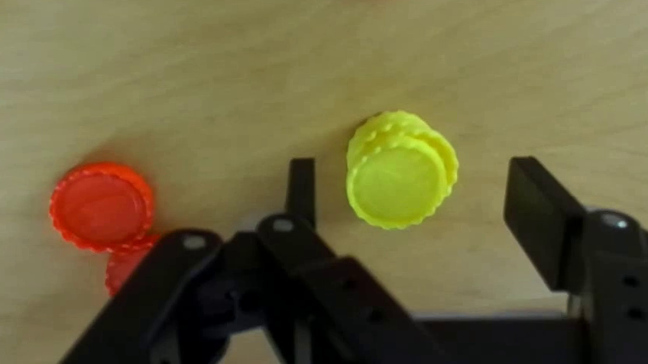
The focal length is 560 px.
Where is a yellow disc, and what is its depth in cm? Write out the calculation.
Location: (396, 176)
Endpoints: (352, 207), (441, 162)
Size in the image = sqrt((441 - 352)**2 + (207 - 162)**2) = 100 px
True size ~ 3.2 cm
Depth = focal length * true size / size in the image = 560 * 3.2 / 100 = 17.9 cm
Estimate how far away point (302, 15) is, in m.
0.172
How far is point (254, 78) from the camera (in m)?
0.178
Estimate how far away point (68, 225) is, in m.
0.183
